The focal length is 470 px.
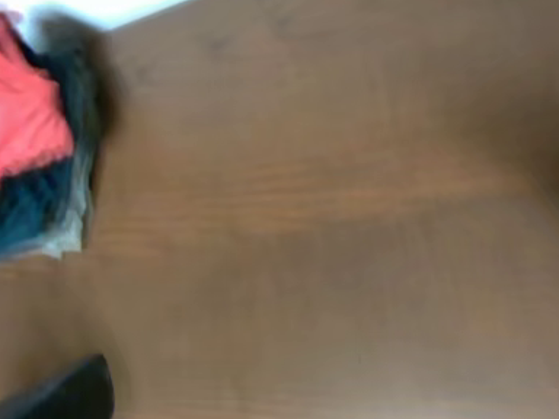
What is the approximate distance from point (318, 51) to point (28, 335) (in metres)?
0.452

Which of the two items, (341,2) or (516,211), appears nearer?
(516,211)

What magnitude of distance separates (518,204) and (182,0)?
1.646 feet

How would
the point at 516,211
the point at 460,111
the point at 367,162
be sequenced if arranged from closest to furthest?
the point at 516,211 < the point at 460,111 < the point at 367,162

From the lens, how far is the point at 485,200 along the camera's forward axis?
1.190 ft

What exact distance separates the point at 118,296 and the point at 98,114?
0.797 ft

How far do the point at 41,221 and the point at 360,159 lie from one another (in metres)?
0.362

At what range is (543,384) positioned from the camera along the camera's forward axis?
0.302 metres

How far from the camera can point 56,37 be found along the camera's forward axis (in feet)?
2.394

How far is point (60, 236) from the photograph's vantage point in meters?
0.575

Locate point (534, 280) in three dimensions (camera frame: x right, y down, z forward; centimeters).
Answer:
(18.8, 5.2, 32.6)

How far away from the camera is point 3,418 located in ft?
0.238

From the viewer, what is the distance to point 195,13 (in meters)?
0.616

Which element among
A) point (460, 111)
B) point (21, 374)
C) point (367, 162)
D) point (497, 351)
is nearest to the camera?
point (497, 351)

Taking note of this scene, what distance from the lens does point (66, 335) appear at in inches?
21.24

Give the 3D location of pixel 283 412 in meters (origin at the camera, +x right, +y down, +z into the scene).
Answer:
(0.004, 0.168, 0.390)

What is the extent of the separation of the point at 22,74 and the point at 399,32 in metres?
0.399

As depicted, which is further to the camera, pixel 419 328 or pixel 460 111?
pixel 460 111

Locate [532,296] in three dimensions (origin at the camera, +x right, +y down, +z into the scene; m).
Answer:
(0.185, 0.063, 0.323)

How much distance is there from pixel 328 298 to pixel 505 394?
0.516ft

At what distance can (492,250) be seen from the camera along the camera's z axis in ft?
1.141

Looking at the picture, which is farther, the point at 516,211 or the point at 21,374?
the point at 21,374

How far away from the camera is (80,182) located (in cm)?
58.1
